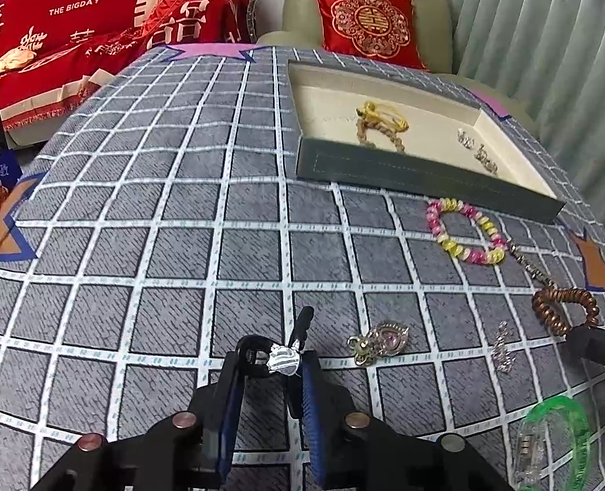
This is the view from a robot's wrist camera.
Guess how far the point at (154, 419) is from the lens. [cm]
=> Maybe 10.6 cm.
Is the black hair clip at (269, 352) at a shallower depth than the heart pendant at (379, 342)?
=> yes
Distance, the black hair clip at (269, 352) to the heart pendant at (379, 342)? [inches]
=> About 2.5 in apart.
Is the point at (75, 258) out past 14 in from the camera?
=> no
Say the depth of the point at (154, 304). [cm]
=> The camera is 14.3 cm from the point at (154, 304).
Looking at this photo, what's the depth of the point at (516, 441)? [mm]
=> 120 mm or so.
